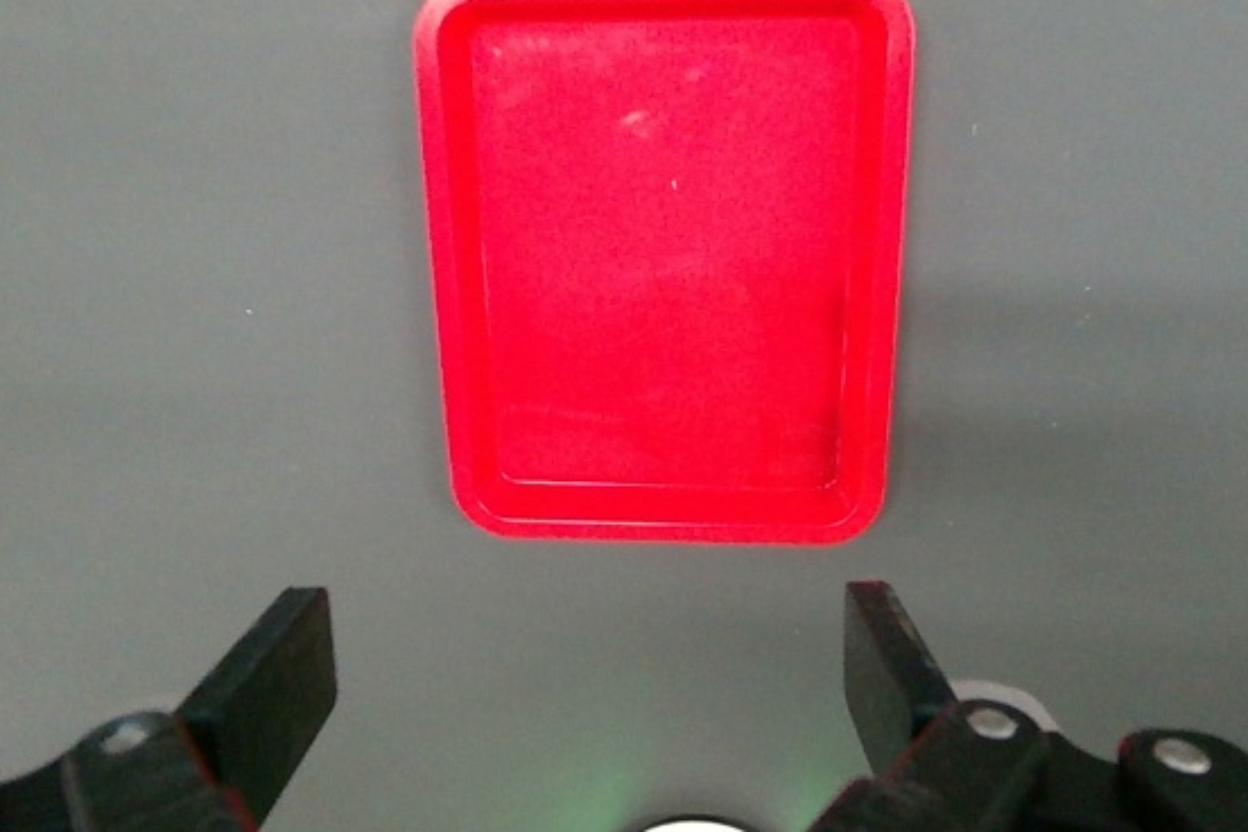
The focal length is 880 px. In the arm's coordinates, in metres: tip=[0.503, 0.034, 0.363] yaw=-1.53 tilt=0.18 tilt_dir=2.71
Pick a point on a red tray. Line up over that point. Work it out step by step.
Red tray: at (663, 256)
Spot straight below the gripper: (682, 259)
Offset right in the picture ≈ -0.011 m
Offset up in the picture ≈ 0.001 m
Picture right, in the arm's axes = (cos(yaw), sin(yaw)) = (cos(-1.53), sin(-1.53)) = (0.041, -0.999)
Picture up, in the arm's axes = (-sin(yaw), cos(yaw)) = (0.999, 0.041)
Move = offset right × picture right + offset up × picture up = -0.011 × (0.041, -0.999) + 0.001 × (0.999, 0.041) = (0.001, 0.011) m
Target = tip + move = (0.503, 0.034) + (0.001, 0.011) = (0.504, 0.045) m
Distance to move = √(0.001² + 0.011²) = 0.011 m
Lined up already (within 0.02 m)? 0.011 < 0.02, so yes
